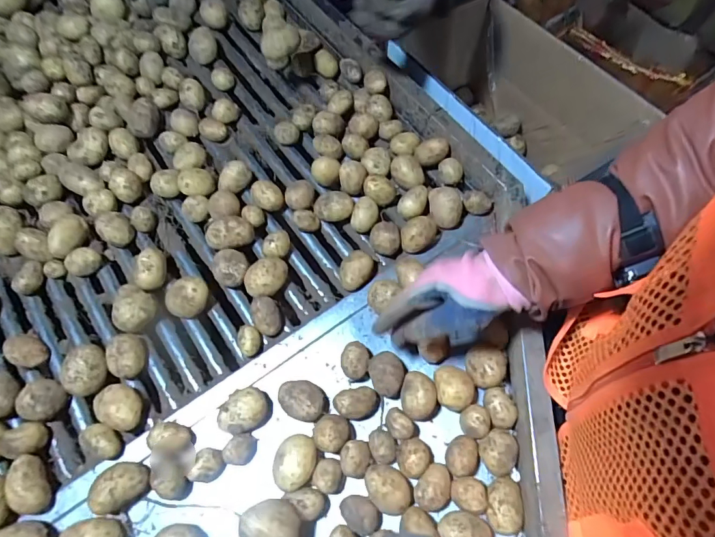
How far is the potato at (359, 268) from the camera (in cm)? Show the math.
Edge pixels: (341, 284), (373, 259)
Actual span ≈ 5.3 cm
Span in pixels = √((373 - 341)² + (284 - 259)²) = 41 px
Focal length ≈ 430 px
Distance = focal length · actual span / span in pixels = 430 · 5.3 / 41 = 55.6 cm
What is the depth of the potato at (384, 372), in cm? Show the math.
Edge pixels: (387, 351), (387, 398)
Actual span ≈ 5.4 cm
Span in pixels = 398 - 351 = 47 px
Distance = focal length · actual span / span in pixels = 430 · 5.4 / 47 = 49.4 cm
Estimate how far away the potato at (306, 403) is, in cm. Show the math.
Edge pixels: (277, 399), (328, 399)
Actual span ≈ 5.7 cm
Span in pixels = 328 - 277 = 51 px
Distance = focal length · actual span / span in pixels = 430 · 5.7 / 51 = 48.1 cm
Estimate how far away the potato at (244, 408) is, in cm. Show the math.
Edge pixels: (218, 410), (271, 410)
Actual span ≈ 5.9 cm
Span in pixels = 271 - 218 = 53 px
Distance = focal length · actual span / span in pixels = 430 · 5.9 / 53 = 47.9 cm
